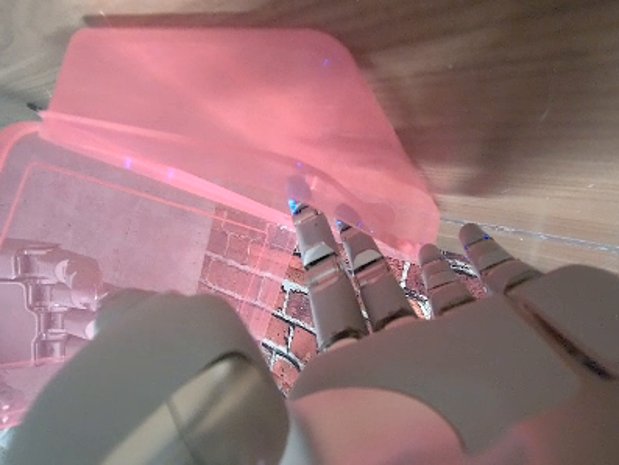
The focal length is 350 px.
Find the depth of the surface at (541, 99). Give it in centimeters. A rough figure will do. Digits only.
9

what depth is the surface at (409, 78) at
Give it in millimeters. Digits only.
101

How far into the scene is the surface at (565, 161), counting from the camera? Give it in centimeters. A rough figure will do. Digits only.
12

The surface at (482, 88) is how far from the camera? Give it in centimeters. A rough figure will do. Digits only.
9

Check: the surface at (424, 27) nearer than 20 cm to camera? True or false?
true

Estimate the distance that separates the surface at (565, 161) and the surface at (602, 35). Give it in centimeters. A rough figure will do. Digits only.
7

